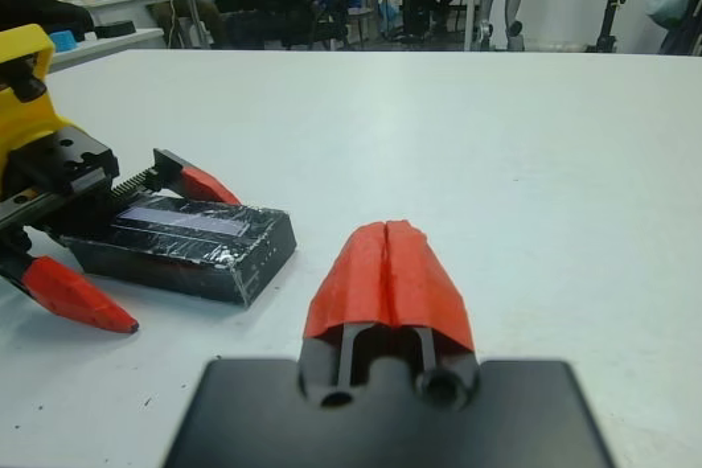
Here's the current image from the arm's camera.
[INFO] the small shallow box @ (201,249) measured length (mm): 114
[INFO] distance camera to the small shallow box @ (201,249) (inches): 7.9
